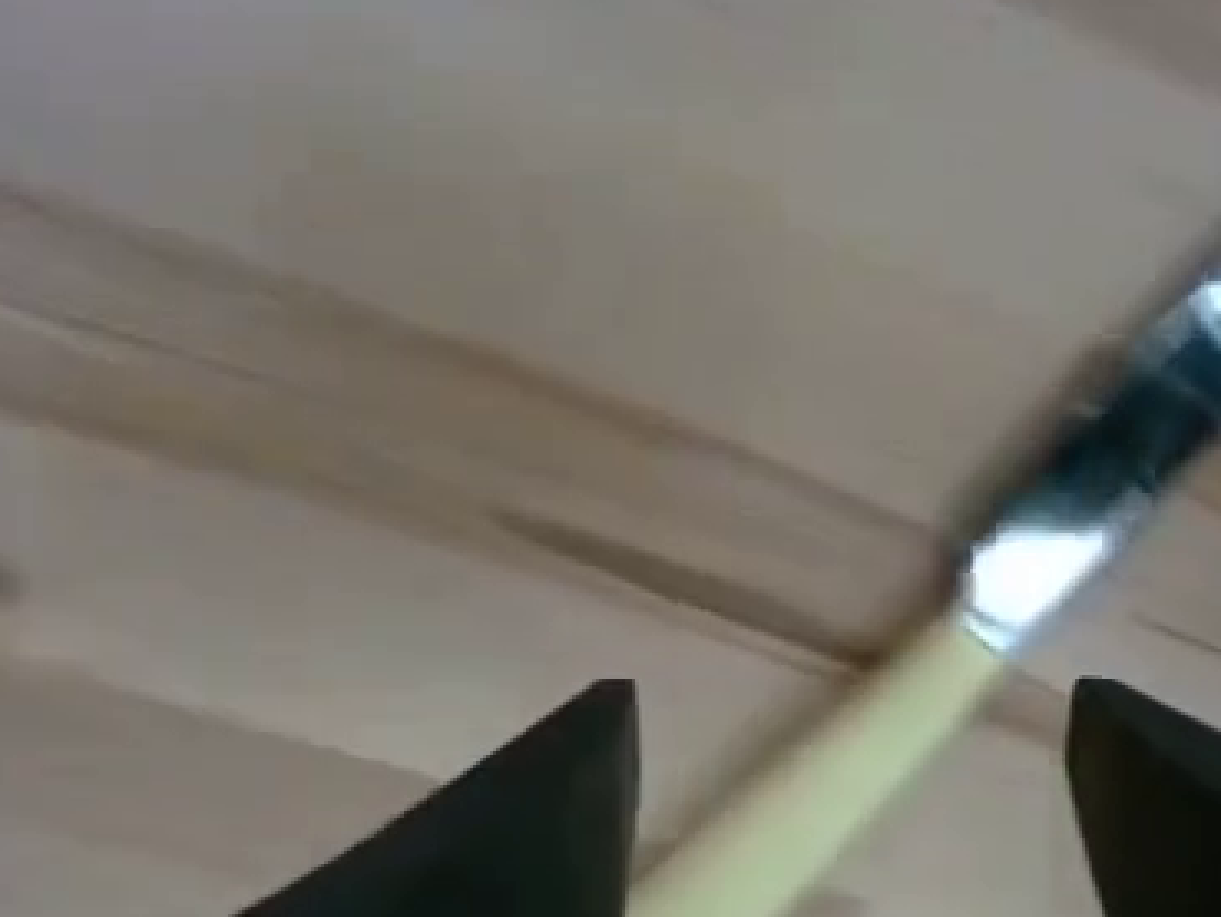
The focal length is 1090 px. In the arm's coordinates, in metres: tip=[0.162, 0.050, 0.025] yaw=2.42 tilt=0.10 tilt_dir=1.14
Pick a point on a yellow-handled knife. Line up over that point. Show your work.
Yellow-handled knife: pixel (1053, 594)
Going straight down, the gripper lands at: (847, 568)
Error right in the picture: about 0.027 m
Error up in the picture: about -0.004 m
Picture right, in the arm's axes = (cos(yaw), sin(yaw)) = (cos(2.42), sin(2.42)) = (-0.751, 0.661)
Picture up, in the arm's axes = (-sin(yaw), cos(yaw)) = (-0.661, -0.751)
Move = error right * picture right + error up * picture up = 0.027 * (-0.751, 0.661) + (-0.004) * (-0.661, -0.751) = (-0.018, 0.021) m
New position = tip + move = (0.162, 0.050) + (-0.018, 0.021) = (0.144, 0.071) m
Length of the move = sqrt((-0.018)^2 + 0.021^2) = 0.028 m
Lined up before the move (within 0.02 m)? 0.028 >= 0.02, so no
